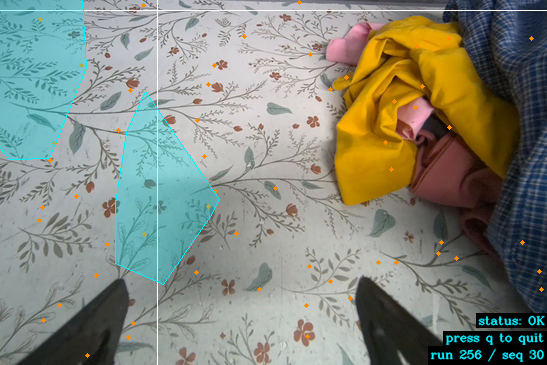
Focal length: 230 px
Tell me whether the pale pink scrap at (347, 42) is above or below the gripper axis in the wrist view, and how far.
up 8.0 centimetres
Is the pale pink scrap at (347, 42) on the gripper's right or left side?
right
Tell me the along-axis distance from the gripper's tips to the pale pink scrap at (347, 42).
29.3 centimetres
